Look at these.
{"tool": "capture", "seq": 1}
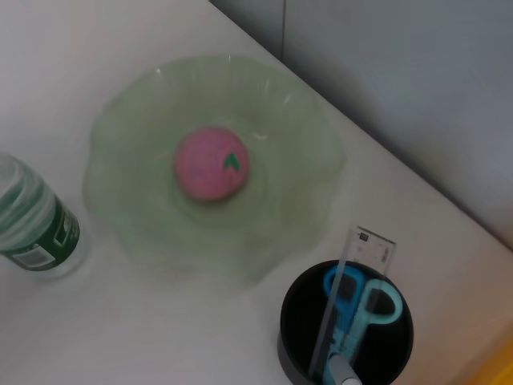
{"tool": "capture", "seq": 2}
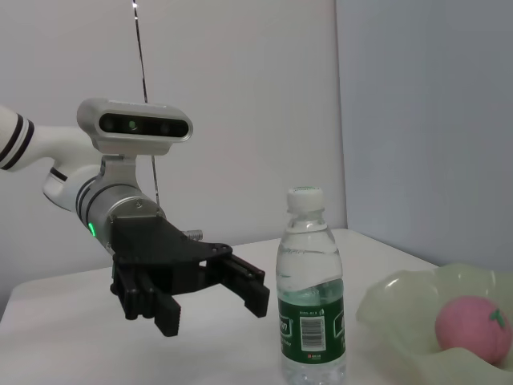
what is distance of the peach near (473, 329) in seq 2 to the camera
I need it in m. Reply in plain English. 0.435m from the camera.
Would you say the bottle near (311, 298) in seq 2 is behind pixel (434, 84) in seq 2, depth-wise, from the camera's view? no
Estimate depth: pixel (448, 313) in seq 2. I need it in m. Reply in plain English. Looks like 0.457m.
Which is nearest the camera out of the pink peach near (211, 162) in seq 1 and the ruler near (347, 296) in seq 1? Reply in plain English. Should be the ruler.
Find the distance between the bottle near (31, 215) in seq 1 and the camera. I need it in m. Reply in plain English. 0.336m or so.
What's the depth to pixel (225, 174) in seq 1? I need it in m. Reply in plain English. Somewhere near 0.412m.
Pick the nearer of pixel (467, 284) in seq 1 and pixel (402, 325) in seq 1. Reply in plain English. It's pixel (402, 325) in seq 1.
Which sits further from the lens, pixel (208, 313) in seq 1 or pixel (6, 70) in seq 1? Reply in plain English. That's pixel (6, 70) in seq 1.
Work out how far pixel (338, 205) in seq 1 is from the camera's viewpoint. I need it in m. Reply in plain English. Maybe 0.451m.
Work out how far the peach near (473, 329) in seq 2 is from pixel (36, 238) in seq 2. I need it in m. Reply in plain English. 0.662m or so.
